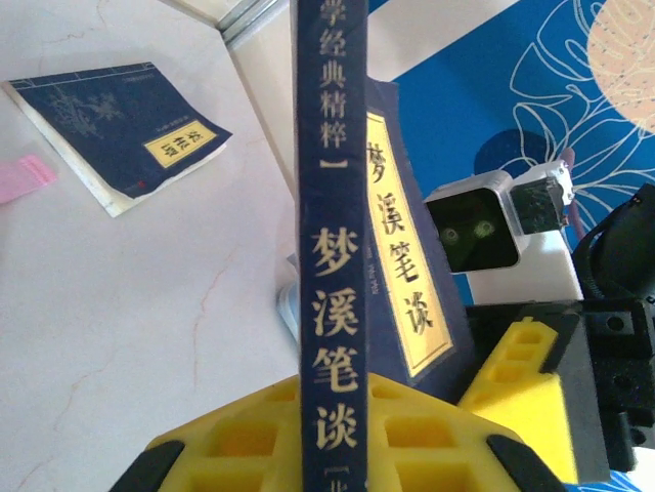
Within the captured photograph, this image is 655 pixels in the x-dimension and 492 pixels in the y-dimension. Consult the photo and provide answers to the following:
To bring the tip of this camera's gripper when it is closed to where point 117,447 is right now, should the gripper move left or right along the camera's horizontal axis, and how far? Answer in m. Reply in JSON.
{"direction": "left", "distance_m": 0.152}

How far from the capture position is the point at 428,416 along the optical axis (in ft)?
0.230

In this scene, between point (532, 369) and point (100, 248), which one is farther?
point (100, 248)

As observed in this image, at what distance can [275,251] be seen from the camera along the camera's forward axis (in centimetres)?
54.7

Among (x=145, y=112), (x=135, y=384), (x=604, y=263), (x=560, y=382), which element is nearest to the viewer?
(x=560, y=382)

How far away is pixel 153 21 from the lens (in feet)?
1.728

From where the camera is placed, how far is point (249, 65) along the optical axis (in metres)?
0.716

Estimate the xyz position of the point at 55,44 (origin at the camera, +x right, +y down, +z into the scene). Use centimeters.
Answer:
(-26.0, -19.1, 38.0)

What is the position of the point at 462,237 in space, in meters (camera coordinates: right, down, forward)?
(0.066, -0.004, 0.197)

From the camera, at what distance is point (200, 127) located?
1.558ft

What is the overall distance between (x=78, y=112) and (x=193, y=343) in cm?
23.5

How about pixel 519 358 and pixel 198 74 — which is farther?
pixel 198 74

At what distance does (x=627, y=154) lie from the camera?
0.510m

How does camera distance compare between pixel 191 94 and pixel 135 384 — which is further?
pixel 191 94

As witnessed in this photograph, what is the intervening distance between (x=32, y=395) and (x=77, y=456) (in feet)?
0.163

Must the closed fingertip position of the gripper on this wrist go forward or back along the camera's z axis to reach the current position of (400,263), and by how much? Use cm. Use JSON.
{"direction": "forward", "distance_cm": 5.0}

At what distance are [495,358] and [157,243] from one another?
33.0 cm

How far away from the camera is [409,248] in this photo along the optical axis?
0.489 feet

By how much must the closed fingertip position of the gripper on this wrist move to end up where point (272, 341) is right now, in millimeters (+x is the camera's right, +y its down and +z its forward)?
(-66, 77, 376)

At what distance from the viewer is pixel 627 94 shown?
502mm

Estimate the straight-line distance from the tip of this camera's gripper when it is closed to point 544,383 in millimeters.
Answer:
75

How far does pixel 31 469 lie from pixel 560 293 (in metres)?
0.313

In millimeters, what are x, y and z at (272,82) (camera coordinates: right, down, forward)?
(-98, -288, 711)

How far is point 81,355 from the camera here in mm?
288

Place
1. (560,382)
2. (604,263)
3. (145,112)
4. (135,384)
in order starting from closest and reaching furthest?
1. (560,382)
2. (604,263)
3. (135,384)
4. (145,112)

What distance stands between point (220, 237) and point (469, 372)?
36.2 cm

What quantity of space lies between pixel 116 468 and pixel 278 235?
0.348 m
